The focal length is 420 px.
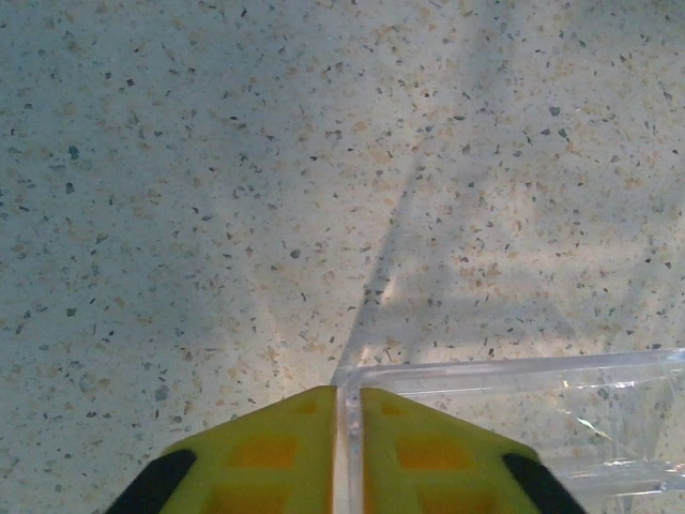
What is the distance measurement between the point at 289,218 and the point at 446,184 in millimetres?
57

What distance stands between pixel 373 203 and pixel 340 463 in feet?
0.291

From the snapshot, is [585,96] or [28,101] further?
[585,96]

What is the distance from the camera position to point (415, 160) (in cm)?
14.8

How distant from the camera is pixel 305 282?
0.141m

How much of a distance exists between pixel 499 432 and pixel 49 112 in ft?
0.612

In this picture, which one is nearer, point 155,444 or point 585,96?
point 155,444

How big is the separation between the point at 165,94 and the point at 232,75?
0.024m

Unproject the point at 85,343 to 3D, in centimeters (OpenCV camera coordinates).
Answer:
(-8.3, 2.8, 13.3)

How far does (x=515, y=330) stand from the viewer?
148 millimetres

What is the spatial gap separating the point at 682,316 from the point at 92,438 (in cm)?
21.2

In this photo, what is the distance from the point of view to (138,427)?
0.133 metres

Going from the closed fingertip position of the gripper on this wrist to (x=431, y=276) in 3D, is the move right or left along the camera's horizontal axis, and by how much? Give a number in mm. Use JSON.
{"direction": "right", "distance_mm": 30}

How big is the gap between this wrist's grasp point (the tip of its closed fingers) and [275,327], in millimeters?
53

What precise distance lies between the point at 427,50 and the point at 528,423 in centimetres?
13.9

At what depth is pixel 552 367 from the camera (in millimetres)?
149

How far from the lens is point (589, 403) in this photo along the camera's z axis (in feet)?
0.492

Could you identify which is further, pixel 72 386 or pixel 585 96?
pixel 585 96

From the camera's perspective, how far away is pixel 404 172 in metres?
0.147

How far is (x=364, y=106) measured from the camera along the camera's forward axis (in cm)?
14.7

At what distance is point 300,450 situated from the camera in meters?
0.066

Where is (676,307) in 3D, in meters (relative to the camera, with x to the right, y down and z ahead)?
(0.126, 0.019, 0.156)

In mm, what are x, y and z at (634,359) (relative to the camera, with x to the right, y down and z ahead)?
(108, 38, 153)

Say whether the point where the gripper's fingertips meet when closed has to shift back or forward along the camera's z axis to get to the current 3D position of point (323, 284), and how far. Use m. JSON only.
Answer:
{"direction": "forward", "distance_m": 0.049}

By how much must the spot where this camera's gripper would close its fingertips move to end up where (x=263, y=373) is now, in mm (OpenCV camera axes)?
(-27, 5, 45)
